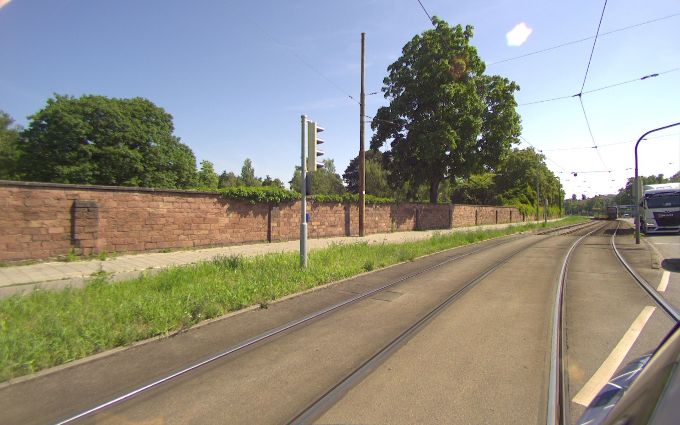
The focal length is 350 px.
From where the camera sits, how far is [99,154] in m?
42.1

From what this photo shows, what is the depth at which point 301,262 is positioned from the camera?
832cm

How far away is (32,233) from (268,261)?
21.0 ft

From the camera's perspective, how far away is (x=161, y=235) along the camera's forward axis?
11.6m

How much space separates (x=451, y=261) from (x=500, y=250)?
162 inches

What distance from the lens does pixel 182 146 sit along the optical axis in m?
51.9

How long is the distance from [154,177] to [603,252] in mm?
46710

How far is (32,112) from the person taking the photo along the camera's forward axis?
143 ft

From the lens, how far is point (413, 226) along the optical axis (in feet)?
82.1

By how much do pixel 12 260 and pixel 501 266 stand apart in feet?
41.4

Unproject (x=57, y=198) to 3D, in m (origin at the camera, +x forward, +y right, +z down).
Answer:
(9.49, -7.49, -0.26)

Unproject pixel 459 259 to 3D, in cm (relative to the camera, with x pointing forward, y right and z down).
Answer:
(1113, 391, 155)

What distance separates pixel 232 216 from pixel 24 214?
241 inches

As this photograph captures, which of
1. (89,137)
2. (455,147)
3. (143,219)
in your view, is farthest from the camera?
(89,137)

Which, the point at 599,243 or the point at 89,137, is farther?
the point at 89,137

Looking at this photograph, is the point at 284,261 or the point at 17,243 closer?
the point at 284,261

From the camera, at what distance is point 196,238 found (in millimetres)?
12501

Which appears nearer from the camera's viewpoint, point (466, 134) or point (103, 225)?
point (103, 225)

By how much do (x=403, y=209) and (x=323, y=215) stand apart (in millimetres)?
8188

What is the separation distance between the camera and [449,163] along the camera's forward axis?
27199 mm

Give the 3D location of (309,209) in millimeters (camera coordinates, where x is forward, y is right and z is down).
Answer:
(16939, -1264, 26)

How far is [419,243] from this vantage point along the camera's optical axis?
13661 millimetres

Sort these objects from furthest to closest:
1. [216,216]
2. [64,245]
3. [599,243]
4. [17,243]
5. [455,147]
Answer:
[455,147] > [599,243] > [216,216] > [64,245] > [17,243]
